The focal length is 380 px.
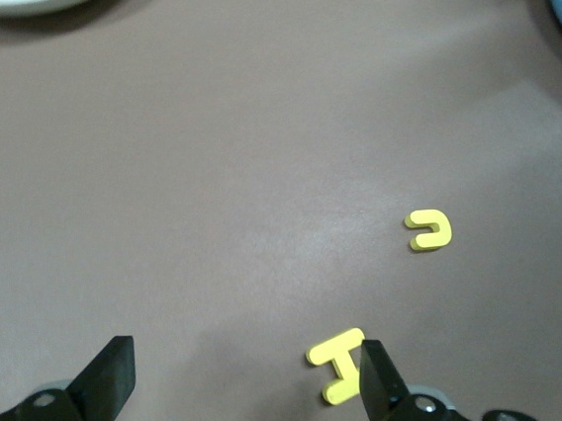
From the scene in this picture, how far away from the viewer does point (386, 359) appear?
5.20 inches

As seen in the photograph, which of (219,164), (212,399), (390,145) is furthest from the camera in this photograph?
(390,145)

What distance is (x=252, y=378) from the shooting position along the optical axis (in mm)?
195

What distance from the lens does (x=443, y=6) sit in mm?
311

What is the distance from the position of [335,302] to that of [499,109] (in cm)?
19.2

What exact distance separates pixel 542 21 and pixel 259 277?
0.319 meters

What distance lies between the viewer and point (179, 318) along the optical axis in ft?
0.654

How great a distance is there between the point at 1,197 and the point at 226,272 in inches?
5.15

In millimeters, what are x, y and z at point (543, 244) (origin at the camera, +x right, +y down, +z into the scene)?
(169, 22, 249)

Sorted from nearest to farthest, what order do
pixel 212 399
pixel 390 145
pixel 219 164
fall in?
pixel 212 399, pixel 219 164, pixel 390 145

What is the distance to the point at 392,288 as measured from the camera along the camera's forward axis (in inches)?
8.80

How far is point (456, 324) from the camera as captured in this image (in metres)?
0.222

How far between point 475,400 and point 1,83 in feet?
1.089

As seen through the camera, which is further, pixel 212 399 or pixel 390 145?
pixel 390 145

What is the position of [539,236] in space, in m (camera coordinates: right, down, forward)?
(0.168, 0.017, 0.250)

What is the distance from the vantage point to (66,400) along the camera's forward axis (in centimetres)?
10.3

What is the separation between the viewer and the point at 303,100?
25.9 centimetres

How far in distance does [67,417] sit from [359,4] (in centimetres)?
31.6

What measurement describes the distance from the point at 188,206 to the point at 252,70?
0.350 ft

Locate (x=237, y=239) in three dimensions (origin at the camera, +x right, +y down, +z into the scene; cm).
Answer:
(-2.5, 1.7, 21.9)

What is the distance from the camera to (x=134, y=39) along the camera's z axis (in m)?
0.256
